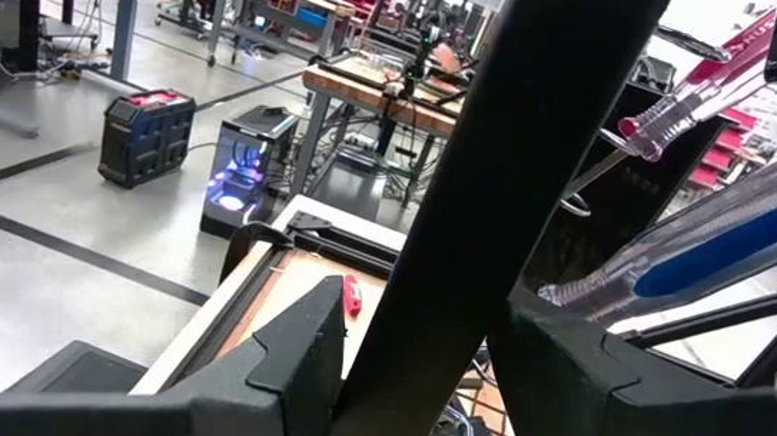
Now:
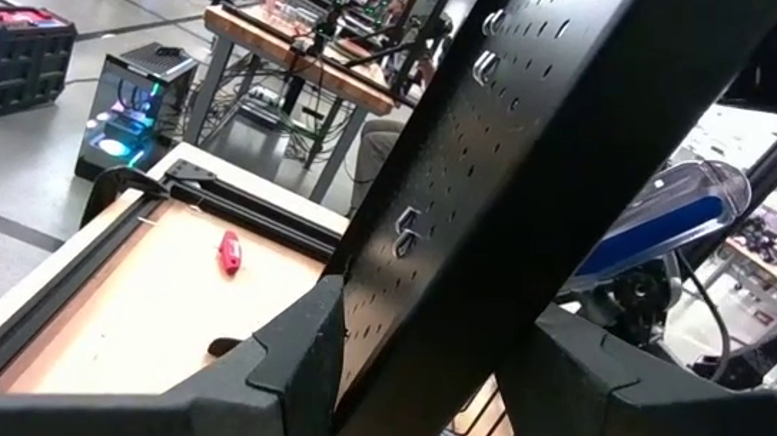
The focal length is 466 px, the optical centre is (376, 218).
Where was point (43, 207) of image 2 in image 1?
[177, 261]
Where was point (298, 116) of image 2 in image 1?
[392, 156]
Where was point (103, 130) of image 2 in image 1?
[222, 188]
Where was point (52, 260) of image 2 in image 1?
[205, 309]
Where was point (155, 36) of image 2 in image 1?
[258, 99]
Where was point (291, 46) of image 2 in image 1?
[383, 92]
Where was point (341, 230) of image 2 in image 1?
hidden
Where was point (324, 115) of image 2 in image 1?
[417, 153]
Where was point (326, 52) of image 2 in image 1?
[417, 93]
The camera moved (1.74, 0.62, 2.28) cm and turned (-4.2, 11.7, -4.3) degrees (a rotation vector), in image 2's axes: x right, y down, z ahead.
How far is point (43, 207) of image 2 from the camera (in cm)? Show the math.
Same point in image 1: (177, 261)
Lens distortion: small
With the camera's turn undone = (177, 261) rotated by (4.2, -11.7, 4.3) degrees = (51, 209)
Shift in x = 51 - 43 = 8 px, too small to triangulate
Estimated depth ≈ 155.8 cm
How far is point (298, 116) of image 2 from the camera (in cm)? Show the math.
Same point in image 1: (392, 156)
Lens distortion: small
With the camera's turn undone = (392, 156) rotated by (4.2, -11.7, 4.3) degrees = (302, 117)
Shift in x = 302 - 298 = 4 px, too small to triangulate
Estimated depth ≈ 308.3 cm
